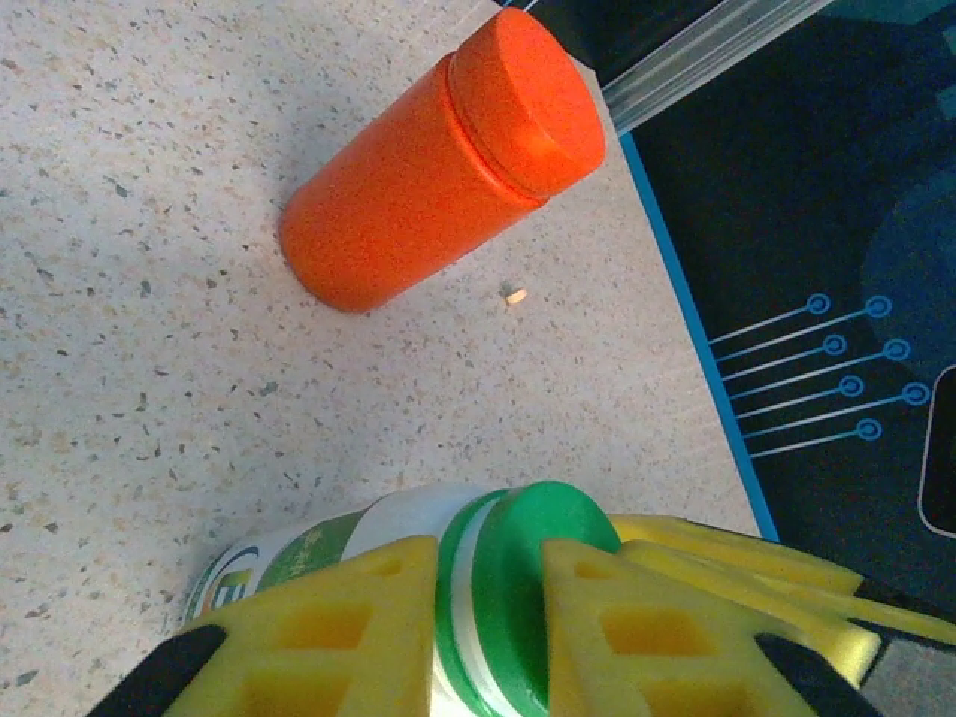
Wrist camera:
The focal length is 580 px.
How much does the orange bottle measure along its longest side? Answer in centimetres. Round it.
12 centimeters
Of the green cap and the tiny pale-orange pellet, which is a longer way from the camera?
the tiny pale-orange pellet
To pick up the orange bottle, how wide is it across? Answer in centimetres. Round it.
5 centimeters
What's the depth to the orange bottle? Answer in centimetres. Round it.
17 centimeters
